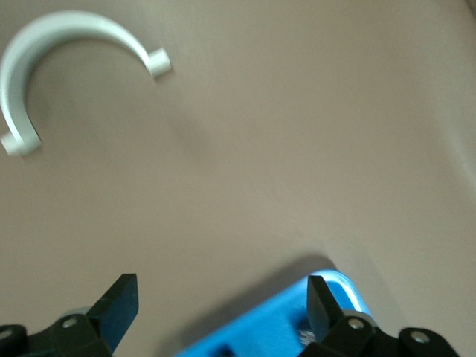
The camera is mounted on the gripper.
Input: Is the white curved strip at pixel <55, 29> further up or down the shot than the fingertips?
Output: up
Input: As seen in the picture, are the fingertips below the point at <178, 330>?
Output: no
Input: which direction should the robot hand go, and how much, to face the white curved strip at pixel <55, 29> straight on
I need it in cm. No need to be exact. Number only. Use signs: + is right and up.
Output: (-18, +21)
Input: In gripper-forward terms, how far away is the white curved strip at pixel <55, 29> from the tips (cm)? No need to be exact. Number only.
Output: 16
